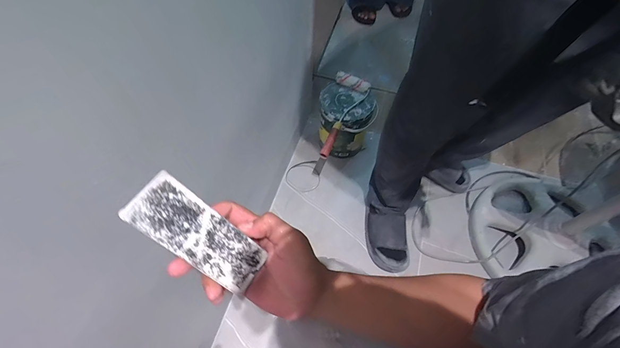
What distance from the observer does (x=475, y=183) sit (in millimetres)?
1006

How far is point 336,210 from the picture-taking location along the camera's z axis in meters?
0.955

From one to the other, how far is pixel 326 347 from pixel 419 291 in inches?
5.23

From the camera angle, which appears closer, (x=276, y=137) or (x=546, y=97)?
(x=546, y=97)

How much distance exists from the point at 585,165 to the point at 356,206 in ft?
2.938

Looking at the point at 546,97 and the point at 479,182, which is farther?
the point at 479,182

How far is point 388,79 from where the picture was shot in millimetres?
1285

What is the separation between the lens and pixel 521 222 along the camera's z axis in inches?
34.02

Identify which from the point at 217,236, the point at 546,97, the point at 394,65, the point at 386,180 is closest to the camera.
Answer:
the point at 217,236

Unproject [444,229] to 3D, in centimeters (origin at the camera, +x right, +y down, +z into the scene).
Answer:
(41.7, 17.4, 92.4)

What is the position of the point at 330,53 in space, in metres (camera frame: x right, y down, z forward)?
(0.100, -0.577, 1.417)

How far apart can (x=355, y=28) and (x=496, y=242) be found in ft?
3.585

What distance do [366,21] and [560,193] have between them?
46.43 inches

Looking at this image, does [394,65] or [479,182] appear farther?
[394,65]

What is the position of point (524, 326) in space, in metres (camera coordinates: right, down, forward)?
(0.193, 0.137, 0.267)

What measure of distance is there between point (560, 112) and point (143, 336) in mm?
960

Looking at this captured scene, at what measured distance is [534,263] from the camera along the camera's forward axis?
2.739ft

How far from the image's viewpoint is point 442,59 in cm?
41.9

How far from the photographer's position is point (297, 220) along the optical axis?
0.967 m

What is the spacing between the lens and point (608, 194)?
995 millimetres

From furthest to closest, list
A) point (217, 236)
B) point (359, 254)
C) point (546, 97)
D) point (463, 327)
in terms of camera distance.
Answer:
point (359, 254) → point (546, 97) → point (463, 327) → point (217, 236)

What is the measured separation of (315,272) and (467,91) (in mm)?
341

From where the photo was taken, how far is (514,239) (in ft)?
2.882
